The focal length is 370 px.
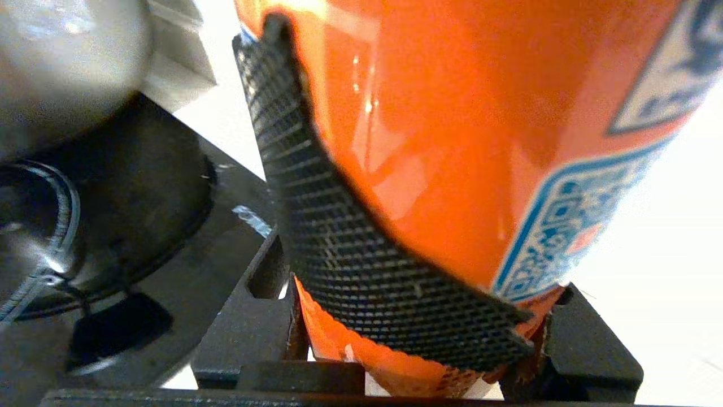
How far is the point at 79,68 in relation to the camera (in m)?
0.233

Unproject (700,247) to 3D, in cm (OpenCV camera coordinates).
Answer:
(14.5, 1.7, 15.7)

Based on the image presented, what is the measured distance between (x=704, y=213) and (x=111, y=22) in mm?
343

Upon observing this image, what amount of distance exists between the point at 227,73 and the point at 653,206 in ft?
0.984

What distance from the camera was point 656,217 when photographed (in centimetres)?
16.4

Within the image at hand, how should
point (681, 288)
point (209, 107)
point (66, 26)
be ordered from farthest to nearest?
point (209, 107) → point (66, 26) → point (681, 288)

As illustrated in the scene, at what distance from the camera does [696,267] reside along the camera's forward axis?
157mm

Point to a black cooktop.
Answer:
(141, 226)

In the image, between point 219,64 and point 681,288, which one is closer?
point 681,288

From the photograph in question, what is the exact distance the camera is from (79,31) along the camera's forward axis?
22.2 cm

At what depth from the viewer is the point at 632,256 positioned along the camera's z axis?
0.165 m

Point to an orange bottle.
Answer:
(452, 112)

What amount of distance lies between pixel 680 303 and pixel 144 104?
35.6 cm

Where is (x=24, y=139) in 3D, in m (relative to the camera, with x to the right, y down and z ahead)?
(-0.216, -0.044, 0.231)

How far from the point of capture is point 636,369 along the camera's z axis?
0.264 feet

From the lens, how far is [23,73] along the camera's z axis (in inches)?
8.19

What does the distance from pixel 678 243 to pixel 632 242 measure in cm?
1.6

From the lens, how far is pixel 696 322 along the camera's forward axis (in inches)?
5.67

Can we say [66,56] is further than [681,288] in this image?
Yes
